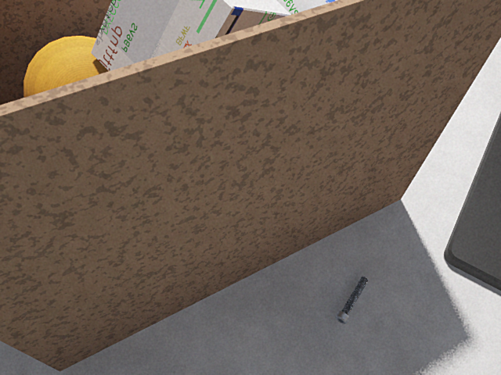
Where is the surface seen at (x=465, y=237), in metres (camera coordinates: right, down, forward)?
(0.174, 0.040, 0.334)

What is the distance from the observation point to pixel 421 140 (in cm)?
28.5

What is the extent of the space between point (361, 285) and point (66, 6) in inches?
11.71

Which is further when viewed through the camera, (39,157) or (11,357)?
(11,357)

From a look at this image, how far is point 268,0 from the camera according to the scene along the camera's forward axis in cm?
24.8

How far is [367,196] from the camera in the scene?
1.042 ft

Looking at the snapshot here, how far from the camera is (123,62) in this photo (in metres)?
0.237

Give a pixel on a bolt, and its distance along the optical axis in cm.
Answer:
(351,301), 30.7 cm

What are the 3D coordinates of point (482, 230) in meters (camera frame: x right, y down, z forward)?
(0.189, 0.035, 0.337)

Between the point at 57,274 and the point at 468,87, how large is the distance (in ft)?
0.837

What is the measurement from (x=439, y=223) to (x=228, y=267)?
7.50 inches

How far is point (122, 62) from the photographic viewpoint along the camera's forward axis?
0.237 m

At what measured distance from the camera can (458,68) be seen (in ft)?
0.756

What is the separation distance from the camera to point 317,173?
24.4 centimetres

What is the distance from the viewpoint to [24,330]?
21.5 cm

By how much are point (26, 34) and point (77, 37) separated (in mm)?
66

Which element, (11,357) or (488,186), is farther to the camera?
(488,186)

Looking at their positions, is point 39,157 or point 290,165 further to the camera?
point 290,165
